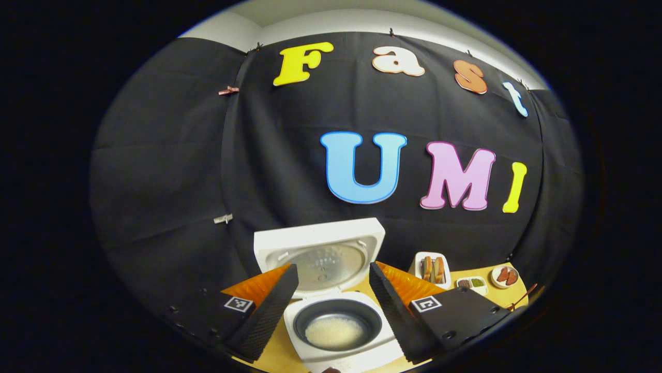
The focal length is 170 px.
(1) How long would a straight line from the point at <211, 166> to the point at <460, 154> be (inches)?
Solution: Approximately 42.6 inches
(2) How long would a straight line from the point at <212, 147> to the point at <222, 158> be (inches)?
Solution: Approximately 3.1 inches
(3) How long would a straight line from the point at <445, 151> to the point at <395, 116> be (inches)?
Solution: Approximately 9.9 inches
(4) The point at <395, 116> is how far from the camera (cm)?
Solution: Approximately 55.1 centimetres
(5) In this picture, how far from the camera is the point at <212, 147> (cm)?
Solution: Approximately 60.3 centimetres
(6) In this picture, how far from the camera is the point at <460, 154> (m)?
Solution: Approximately 0.502 metres
